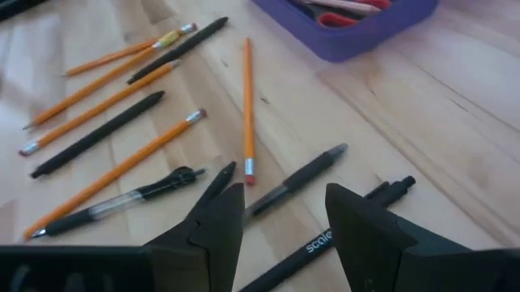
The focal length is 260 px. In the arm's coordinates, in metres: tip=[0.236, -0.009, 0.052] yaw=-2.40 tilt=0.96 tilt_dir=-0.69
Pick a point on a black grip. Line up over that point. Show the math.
Black grip: pixel (80, 218)
Where the gripper would land: (299, 237)
Offset right in the image ≈ -0.166 m
Offset up in the image ≈ 0.020 m
Image right, in the arm's axes = (cos(yaw), sin(yaw)) = (cos(-2.40), sin(-2.40)) = (-0.737, -0.675)
Image up, in the arm's axes = (-sin(yaw), cos(yaw)) = (0.675, -0.737)
Move = offset right · image right + offset up · image up = -0.166 · (-0.737, -0.675) + 0.020 · (0.675, -0.737) = (0.136, 0.097) m
Goal = tip + move = (0.236, -0.009) + (0.136, 0.097) = (0.372, 0.088) m
Distance to move = √(0.136² + 0.097²) = 0.167 m
Lined up before the move (within 0.02 m)? 0.167 ≥ 0.02, so no
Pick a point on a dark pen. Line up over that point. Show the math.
Dark pen: pixel (183, 175)
Where the gripper would land: (299, 237)
Offset right in the image ≈ -0.085 m
Offset up in the image ≈ 0.049 m
Image right, in the arm's axes = (cos(yaw), sin(yaw)) = (cos(-2.40), sin(-2.40)) = (-0.737, -0.675)
Image up, in the arm's axes = (-sin(yaw), cos(yaw)) = (0.675, -0.737)
Move = offset right · image right + offset up · image up = -0.085 · (-0.737, -0.675) + 0.049 · (0.675, -0.737) = (0.096, 0.021) m
Goal = tip + move = (0.236, -0.009) + (0.096, 0.021) = (0.332, 0.012) m
Distance to move = √(0.096² + 0.021²) = 0.098 m
Lined up before the move (within 0.02 m)? 0.098 ≥ 0.02, so no
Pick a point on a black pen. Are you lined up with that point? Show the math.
Black pen: pixel (318, 165)
Where the gripper would land: (299, 237)
Offset right in the image ≈ 0.018 m
Offset up in the image ≈ 0.047 m
Image right, in the arm's axes = (cos(yaw), sin(yaw)) = (cos(-2.40), sin(-2.40)) = (-0.737, -0.675)
Image up, in the arm's axes = (-sin(yaw), cos(yaw)) = (0.675, -0.737)
Move = offset right · image right + offset up · image up = 0.018 · (-0.737, -0.675) + 0.047 · (0.675, -0.737) = (0.018, -0.047) m
Goal = tip + move = (0.236, -0.009) + (0.018, -0.047) = (0.254, -0.056) m
Distance to move = √(0.018² + (-0.047)²) = 0.050 m
Lined up (within 0.02 m)? 0.050 ≥ 0.02, so no
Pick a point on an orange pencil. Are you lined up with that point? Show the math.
Orange pencil: pixel (177, 130)
Where the gripper would land: (299, 237)
Offset right in the image ≈ -0.101 m
Offset up in the image ≈ 0.100 m
Image right, in the arm's axes = (cos(yaw), sin(yaw)) = (cos(-2.40), sin(-2.40)) = (-0.737, -0.675)
Image up, in the arm's axes = (-sin(yaw), cos(yaw)) = (0.675, -0.737)
Move = offset right · image right + offset up · image up = -0.101 · (-0.737, -0.675) + 0.100 · (0.675, -0.737) = (0.142, -0.006) m
Goal = tip + move = (0.236, -0.009) + (0.142, -0.006) = (0.378, -0.015) m
Distance to move = √(0.142² + (-0.006)²) = 0.142 m
Lined up (within 0.02 m)? 0.142 ≥ 0.02, so no
